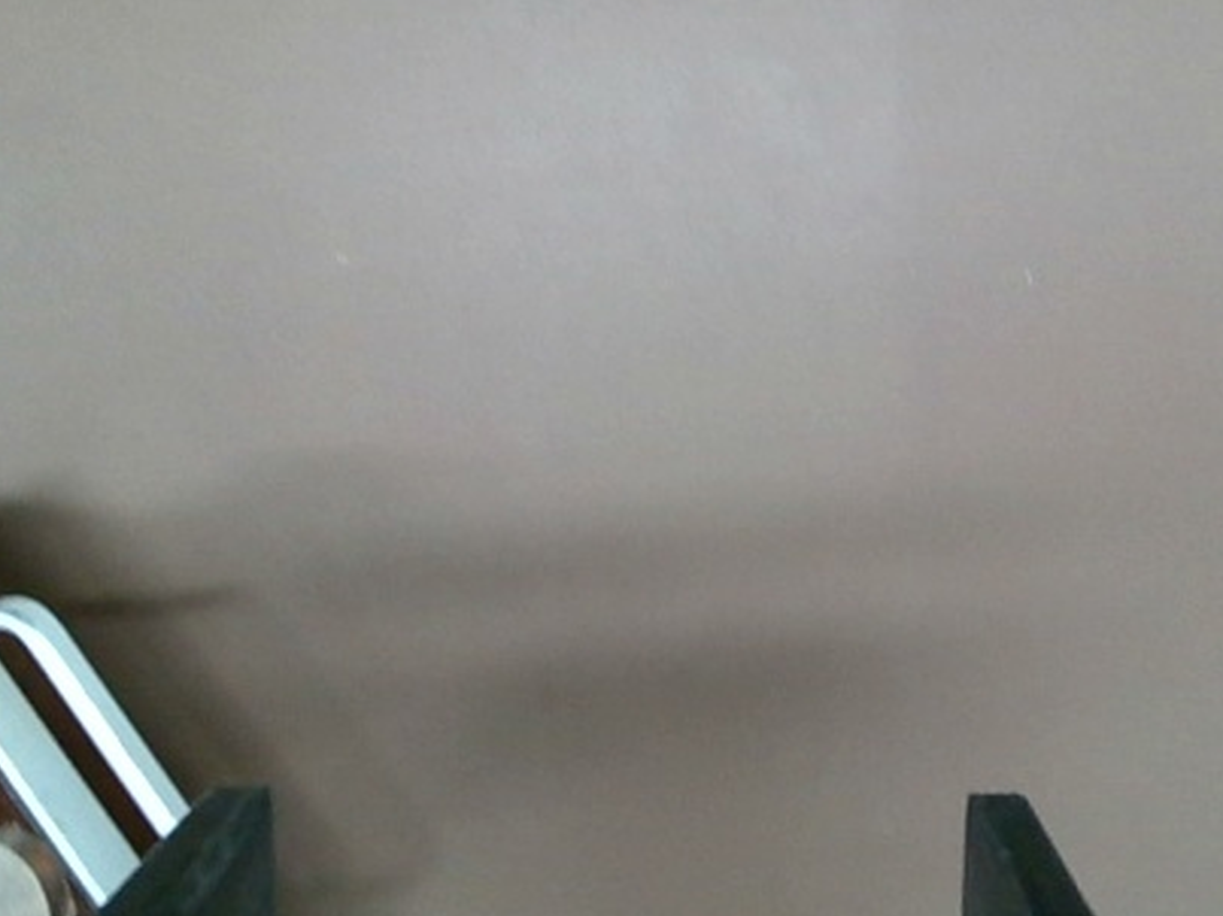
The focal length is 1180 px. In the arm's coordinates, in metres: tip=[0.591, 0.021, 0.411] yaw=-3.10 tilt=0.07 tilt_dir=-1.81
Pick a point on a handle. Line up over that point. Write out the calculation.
Handle: pixel (28, 726)
Spot straight below the gripper: (652, 397)
Error right in the picture: about -0.225 m
Error up in the picture: about -0.097 m
Picture right, in the arm's axes = (cos(yaw), sin(yaw)) = (cos(-3.10), sin(-3.10)) = (-0.999, -0.042)
Picture up, in the arm's axes = (-sin(yaw), cos(yaw)) = (0.042, -0.999)
Move = error right * picture right + error up * picture up = -0.225 * (-0.999, -0.042) + (-0.097) * (0.042, -0.999) = (0.221, 0.106) m
New position = tip + move = (0.591, 0.021) + (0.221, 0.106) = (0.812, 0.127) m
Distance to move = sqrt(0.221^2 + 0.106^2) = 0.245 m
Already lined up (within 0.02 m)? 0.245 >= 0.02, so no
